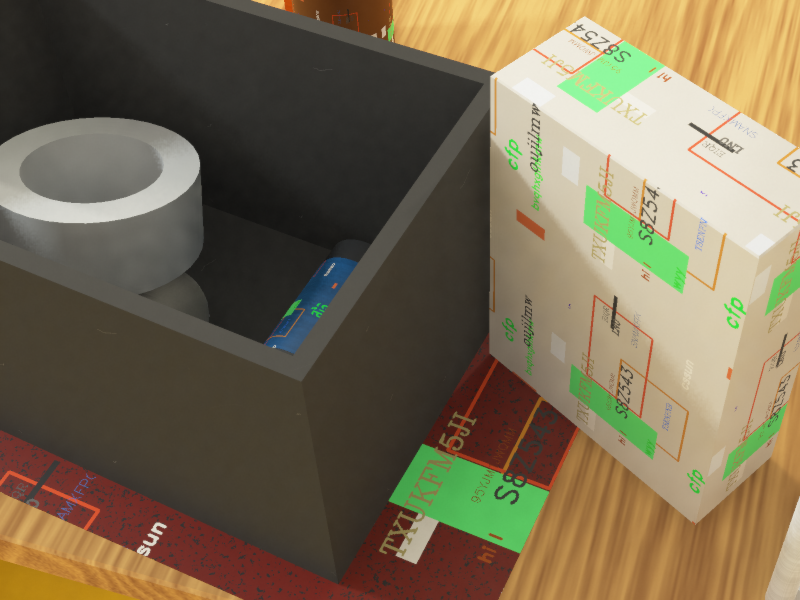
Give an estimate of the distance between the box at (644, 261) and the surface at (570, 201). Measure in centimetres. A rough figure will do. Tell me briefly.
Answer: The box at (644, 261) and the surface at (570, 201) sit about 4 centimetres from each other.
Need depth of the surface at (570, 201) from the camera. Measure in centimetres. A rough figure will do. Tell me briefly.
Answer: From where the picture was taken, the surface at (570, 201) is about 59 centimetres away.
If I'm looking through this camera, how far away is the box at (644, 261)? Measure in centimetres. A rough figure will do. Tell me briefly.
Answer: From the viewpoint of this photo, the box at (644, 261) is 57 centimetres away.
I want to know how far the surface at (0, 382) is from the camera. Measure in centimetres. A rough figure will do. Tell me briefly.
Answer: Measured from the camera, the surface at (0, 382) is 67 centimetres away.
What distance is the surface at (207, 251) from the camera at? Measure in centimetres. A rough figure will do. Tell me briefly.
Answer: The camera is separated from the surface at (207, 251) by 79 centimetres.
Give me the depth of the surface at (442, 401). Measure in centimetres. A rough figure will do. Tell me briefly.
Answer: The estimated depth of the surface at (442, 401) from the camera is 71 centimetres.
